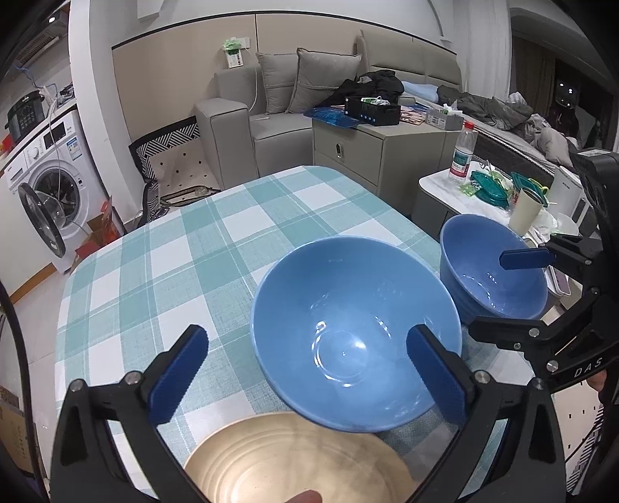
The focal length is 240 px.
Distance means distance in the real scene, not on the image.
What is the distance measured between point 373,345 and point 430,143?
77.1cm

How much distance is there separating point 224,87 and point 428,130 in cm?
126.8

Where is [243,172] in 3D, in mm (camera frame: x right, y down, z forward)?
(-302, -402, 1049)

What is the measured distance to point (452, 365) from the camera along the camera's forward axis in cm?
6.7

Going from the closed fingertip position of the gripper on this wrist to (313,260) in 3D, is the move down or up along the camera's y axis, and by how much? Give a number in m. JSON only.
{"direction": "up", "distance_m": 0.032}

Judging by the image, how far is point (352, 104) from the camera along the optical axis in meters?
0.67

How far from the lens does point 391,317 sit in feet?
0.69

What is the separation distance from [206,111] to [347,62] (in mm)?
909

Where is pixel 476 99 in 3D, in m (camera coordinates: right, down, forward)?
(1.474, -1.381, 1.320)

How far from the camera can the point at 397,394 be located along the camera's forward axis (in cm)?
14.7

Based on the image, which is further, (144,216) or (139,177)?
(139,177)

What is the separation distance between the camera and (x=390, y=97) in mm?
1142

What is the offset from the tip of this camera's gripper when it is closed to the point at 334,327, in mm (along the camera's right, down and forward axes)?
(25, 32, 86)

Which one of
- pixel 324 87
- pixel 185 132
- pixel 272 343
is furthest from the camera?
pixel 185 132

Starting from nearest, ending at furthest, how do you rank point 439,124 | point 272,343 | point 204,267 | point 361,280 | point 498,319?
point 498,319 < point 272,343 < point 361,280 < point 204,267 < point 439,124

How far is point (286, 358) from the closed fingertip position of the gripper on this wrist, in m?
0.06

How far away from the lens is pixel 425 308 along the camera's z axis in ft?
0.62

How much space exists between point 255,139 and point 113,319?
3.131 ft

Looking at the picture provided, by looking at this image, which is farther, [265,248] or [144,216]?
[144,216]

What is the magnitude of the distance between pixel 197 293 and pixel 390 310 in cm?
23.9

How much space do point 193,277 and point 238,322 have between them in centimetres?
10.6

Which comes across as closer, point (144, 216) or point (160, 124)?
point (144, 216)

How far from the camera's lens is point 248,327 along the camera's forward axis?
257 mm

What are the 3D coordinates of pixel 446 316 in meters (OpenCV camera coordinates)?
(0.114, 0.048, 0.168)

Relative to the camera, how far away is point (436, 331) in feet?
0.56

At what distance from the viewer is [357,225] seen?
0.37 metres

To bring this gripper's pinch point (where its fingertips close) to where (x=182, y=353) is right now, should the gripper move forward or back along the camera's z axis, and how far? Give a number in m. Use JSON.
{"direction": "back", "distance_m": 0.053}
